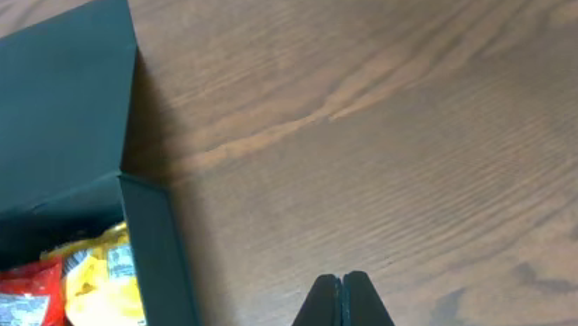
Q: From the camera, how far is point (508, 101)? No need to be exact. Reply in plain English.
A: The distance between the lens and point (508, 101) is 39 centimeters.
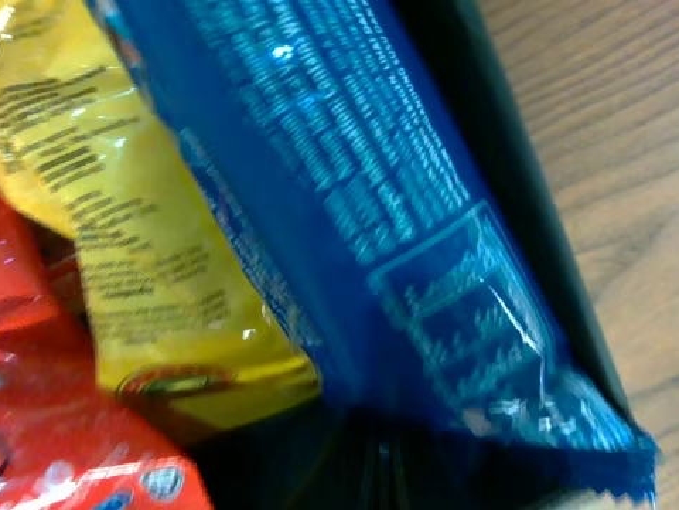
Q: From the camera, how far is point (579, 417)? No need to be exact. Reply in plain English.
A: The distance between the lens and point (579, 417) is 7 centimeters.
